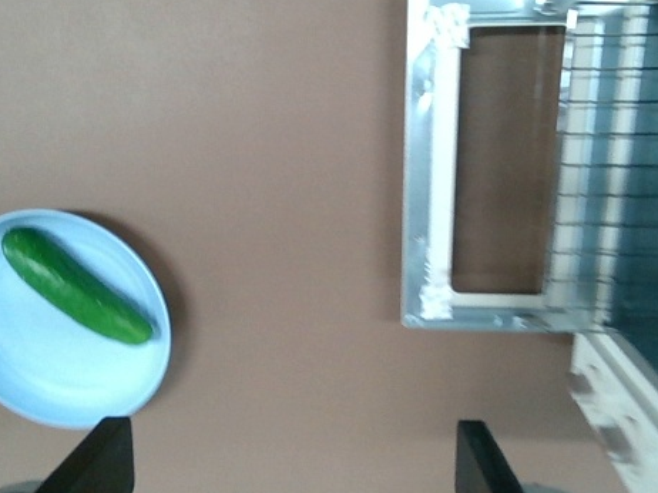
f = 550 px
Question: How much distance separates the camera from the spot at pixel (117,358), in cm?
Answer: 56.4

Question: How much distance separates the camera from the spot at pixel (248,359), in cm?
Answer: 55.7

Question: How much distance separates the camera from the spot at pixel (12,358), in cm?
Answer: 57.0

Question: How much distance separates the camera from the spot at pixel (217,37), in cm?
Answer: 47.5

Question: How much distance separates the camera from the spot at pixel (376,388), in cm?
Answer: 55.4

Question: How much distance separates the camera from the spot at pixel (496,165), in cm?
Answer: 48.5

